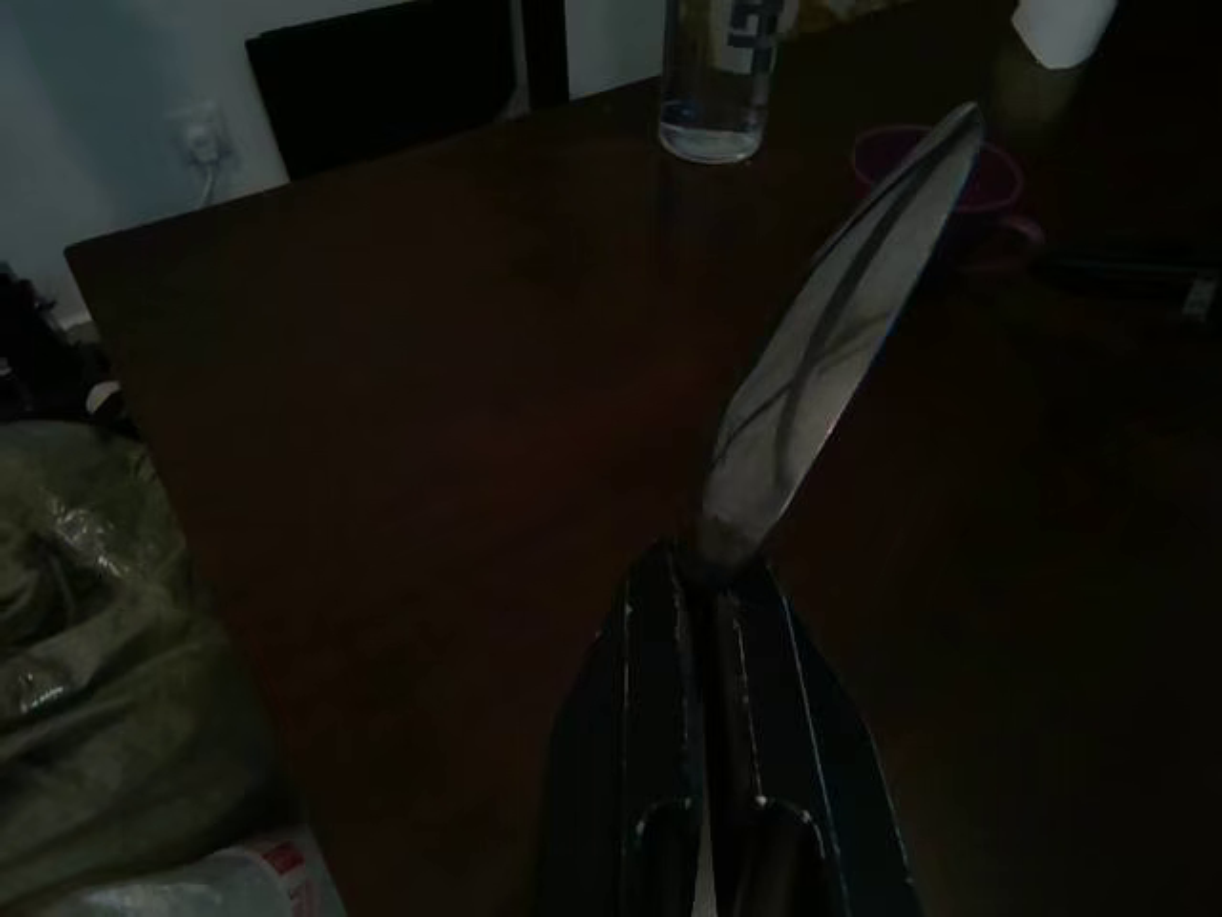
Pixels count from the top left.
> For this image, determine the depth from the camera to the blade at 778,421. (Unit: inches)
Around 3.1 inches
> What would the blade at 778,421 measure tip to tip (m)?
Around 0.057 metres
